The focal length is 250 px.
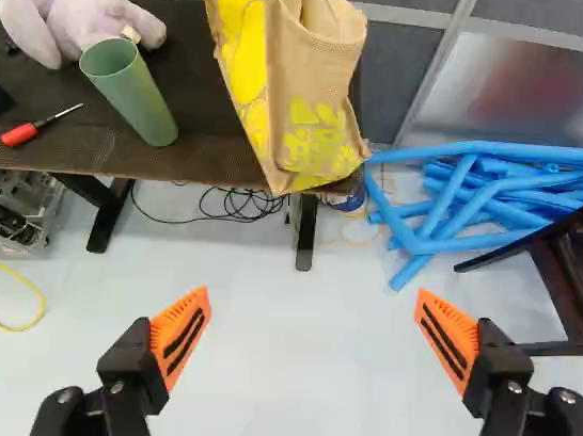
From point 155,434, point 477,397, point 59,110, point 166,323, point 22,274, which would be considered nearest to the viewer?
point 477,397

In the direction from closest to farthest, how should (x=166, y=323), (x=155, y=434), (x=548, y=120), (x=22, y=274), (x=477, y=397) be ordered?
1. (x=477, y=397)
2. (x=166, y=323)
3. (x=155, y=434)
4. (x=548, y=120)
5. (x=22, y=274)

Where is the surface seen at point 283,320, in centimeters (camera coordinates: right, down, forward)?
(-3.1, 41.1, 99.6)

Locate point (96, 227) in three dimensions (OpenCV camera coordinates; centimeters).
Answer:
(-84.1, 4.6, 117.4)

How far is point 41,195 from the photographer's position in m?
1.152

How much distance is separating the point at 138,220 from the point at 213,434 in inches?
36.98

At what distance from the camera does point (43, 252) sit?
117.4 cm

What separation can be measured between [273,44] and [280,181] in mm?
230

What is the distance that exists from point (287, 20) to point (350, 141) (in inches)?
9.98

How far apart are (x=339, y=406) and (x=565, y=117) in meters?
1.443

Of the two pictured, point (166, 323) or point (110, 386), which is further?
point (166, 323)

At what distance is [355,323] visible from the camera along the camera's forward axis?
97.4cm

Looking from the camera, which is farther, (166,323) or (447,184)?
(447,184)

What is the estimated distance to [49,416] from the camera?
3.69 inches

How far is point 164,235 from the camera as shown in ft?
3.923

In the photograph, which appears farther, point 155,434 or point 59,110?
point 155,434

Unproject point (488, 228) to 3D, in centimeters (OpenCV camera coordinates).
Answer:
(94.4, 4.9, 114.1)

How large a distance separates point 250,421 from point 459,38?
1458 millimetres

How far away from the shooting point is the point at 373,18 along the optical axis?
812 millimetres

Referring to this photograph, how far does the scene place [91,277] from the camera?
3.651 ft

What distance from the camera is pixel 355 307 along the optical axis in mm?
1002

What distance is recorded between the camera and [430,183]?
1.138 m

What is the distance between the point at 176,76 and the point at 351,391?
3.625 ft
